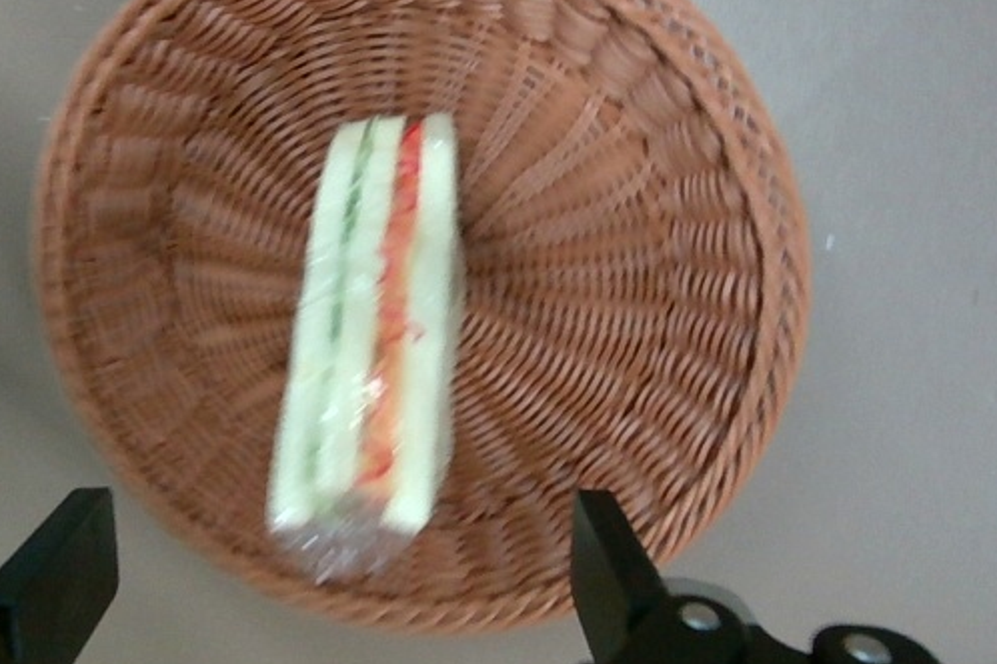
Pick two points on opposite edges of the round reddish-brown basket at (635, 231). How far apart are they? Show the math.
Real span ≈ 28.8 cm
Edges: (89, 426), (752, 88)
Apparent span = √((752 − 89)² + (426 − 88)²) = 744 px
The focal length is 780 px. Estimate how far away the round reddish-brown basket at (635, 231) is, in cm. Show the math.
Distance = focal length × real span / apparent span = 780 × 28.8 / 744 = 30.2 cm
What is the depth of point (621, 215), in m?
0.309
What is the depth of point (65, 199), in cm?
30.3
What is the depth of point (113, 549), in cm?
15.0
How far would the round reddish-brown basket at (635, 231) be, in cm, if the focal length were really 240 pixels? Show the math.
Distance = focal length × real span / apparent span = 240 × 28.8 / 744 = 9.3 cm
